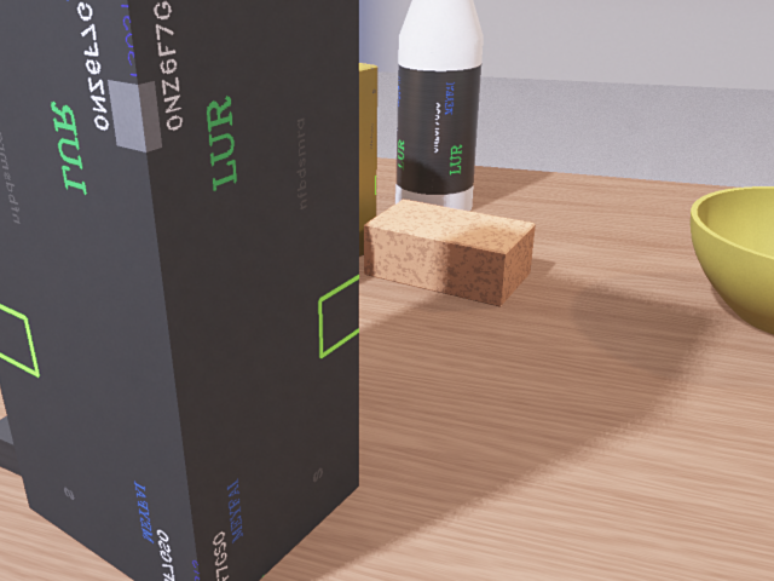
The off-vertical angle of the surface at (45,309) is 0 deg.
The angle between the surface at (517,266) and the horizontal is 90 deg.
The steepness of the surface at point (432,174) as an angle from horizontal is 90 deg.
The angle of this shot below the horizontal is 26 deg.
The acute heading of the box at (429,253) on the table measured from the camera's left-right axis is 28 deg.
